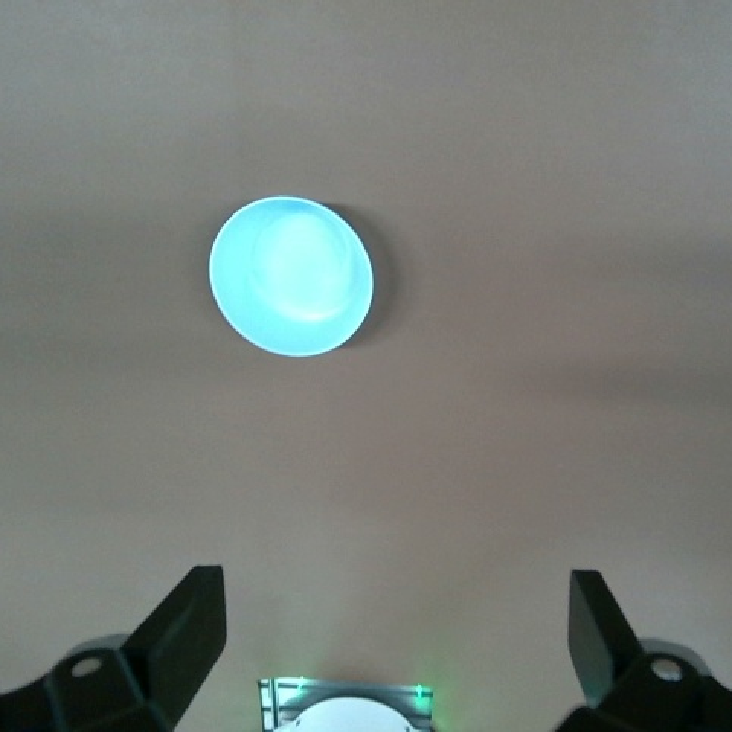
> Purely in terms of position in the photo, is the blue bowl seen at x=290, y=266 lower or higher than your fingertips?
higher
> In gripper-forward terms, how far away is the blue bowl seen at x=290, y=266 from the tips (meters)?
0.322
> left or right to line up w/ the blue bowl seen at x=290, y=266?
left
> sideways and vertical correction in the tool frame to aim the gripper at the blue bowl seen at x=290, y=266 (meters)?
0.107 to the left; 0.105 up
